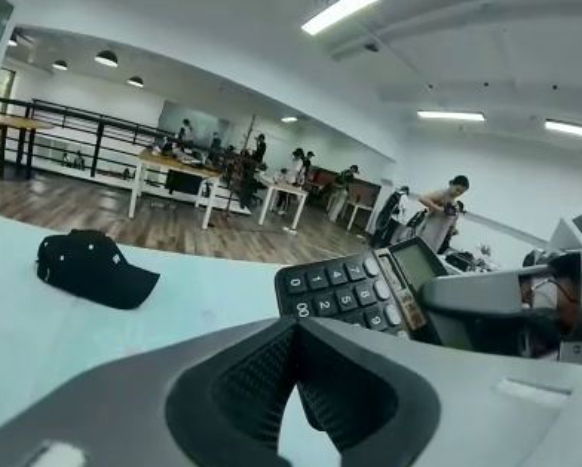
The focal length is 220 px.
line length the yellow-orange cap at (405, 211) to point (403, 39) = Yellow-orange cap not found
point (484, 180) distance to camera = 11.4 feet
point (486, 155) ↔ point (291, 3) distance = 14.7 feet
distance camera to the cap at (95, 269) = 1.3 feet
